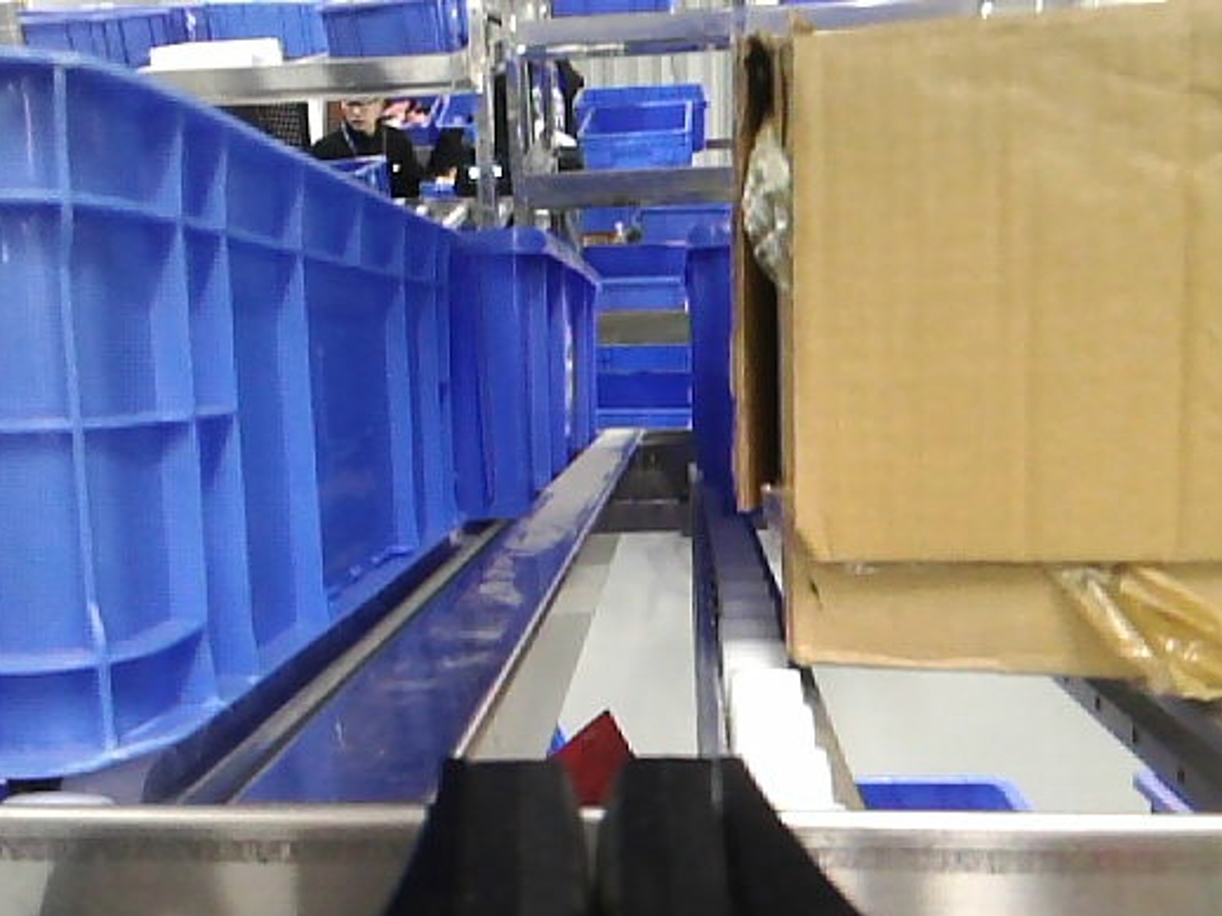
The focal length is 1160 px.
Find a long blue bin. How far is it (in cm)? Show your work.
Pixel: (111, 505)
Edge pixels: (148, 83), (148, 749)
Size in the image = 749 - 83 = 666 px
True size ≈ 15.7 cm
Depth = focal length × true size / size in the image = 1160 × 15.7 / 666 = 27.3 cm
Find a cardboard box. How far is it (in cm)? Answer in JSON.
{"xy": [1058, 323], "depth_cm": 33.5}
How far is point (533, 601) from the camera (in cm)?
43.7
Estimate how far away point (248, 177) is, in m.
0.337
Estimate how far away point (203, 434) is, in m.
0.314
